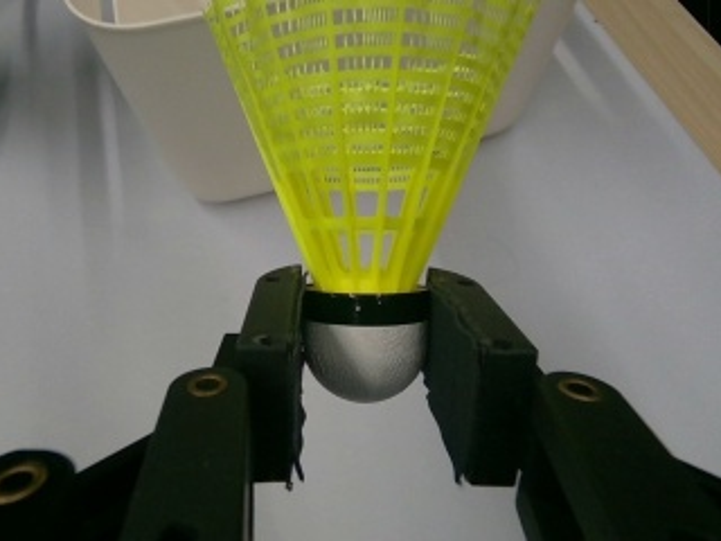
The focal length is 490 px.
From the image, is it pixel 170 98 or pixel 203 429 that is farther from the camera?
pixel 170 98

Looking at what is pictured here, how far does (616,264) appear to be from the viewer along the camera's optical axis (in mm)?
312

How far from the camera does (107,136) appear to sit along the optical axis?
0.34 meters

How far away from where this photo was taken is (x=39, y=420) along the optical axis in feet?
0.85

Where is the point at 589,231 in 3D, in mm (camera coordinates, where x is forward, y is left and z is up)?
(321, -142, 25)

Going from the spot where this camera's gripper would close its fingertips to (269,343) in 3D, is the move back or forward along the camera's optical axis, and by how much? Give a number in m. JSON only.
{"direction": "back", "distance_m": 0.038}

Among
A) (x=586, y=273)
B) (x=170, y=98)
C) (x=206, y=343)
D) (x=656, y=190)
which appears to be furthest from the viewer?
(x=656, y=190)

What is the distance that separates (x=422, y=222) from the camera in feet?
0.29

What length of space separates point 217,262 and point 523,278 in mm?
189

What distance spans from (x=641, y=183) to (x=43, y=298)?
0.39 meters

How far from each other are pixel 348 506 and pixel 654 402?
0.17 m

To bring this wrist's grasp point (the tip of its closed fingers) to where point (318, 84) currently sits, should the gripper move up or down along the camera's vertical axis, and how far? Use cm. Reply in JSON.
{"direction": "up", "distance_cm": 3.8}

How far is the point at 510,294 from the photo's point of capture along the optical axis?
301mm

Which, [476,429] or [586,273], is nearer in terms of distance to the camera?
[476,429]

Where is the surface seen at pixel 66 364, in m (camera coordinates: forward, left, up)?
(0.273, 0.174, -0.056)

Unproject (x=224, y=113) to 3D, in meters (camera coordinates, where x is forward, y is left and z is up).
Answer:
(0.241, 0.069, 0.079)

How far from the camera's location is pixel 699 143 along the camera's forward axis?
1.209 feet

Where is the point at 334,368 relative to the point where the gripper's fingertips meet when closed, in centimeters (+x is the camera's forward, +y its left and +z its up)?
(-2.1, 0.3, -1.0)

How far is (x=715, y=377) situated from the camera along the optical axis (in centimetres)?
28.5

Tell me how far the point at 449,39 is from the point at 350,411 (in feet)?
0.72

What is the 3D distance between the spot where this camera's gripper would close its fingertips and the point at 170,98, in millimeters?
167

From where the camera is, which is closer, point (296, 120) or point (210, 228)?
point (296, 120)

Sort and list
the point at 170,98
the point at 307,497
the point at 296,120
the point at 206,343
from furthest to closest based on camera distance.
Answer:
the point at 206,343, the point at 307,497, the point at 170,98, the point at 296,120

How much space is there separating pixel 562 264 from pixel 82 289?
29.9 centimetres

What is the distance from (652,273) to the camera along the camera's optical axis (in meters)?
0.31

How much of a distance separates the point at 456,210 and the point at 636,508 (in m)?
0.28

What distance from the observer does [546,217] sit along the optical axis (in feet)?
1.06
